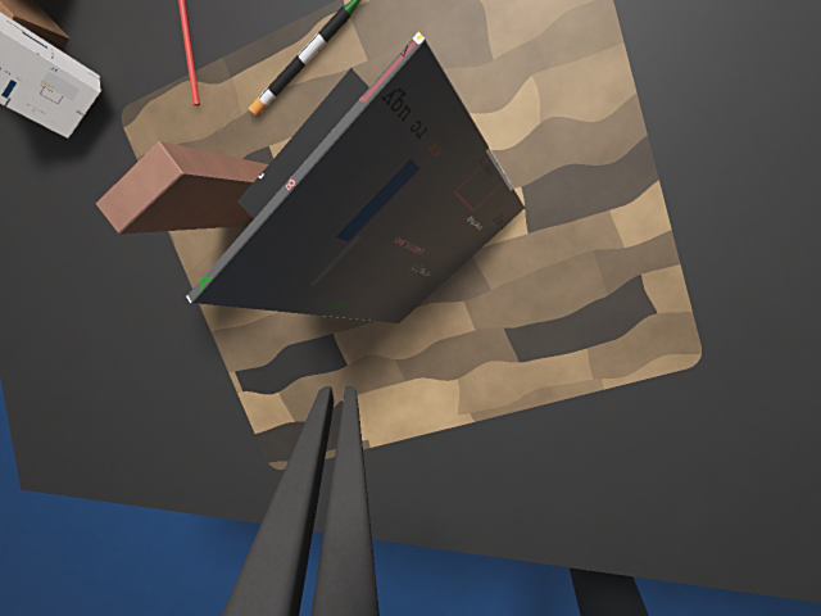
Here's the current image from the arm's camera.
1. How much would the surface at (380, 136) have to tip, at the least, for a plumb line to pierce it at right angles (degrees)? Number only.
68
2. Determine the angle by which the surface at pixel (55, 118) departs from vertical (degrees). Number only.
39
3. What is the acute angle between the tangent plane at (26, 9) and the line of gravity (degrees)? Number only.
0
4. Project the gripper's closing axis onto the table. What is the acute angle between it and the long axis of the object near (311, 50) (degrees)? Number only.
39
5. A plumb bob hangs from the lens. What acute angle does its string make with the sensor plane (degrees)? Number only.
75
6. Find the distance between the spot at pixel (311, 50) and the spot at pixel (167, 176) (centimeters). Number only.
19
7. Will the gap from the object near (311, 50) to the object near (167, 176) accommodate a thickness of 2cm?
yes
